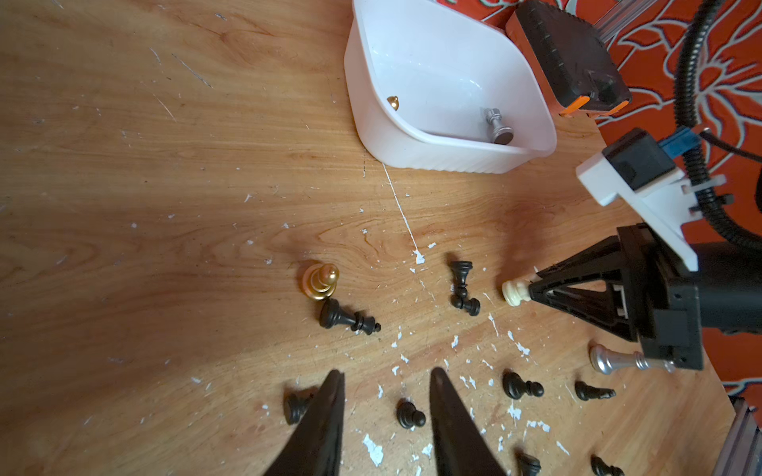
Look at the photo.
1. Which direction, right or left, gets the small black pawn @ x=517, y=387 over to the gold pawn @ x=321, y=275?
left
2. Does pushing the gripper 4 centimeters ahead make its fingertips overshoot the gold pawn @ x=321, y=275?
no
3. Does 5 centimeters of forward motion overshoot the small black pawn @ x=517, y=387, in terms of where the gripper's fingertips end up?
no
